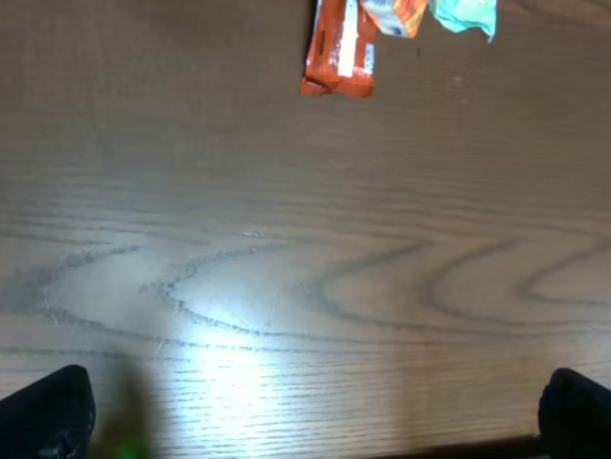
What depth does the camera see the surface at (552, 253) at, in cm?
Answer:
41.4
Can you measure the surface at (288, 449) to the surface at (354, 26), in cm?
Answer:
33.6
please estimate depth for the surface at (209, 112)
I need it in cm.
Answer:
32.2
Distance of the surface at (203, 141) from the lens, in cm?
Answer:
32.6
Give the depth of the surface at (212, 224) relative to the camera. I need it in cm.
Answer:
34.1
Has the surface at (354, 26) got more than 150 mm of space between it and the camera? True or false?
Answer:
true
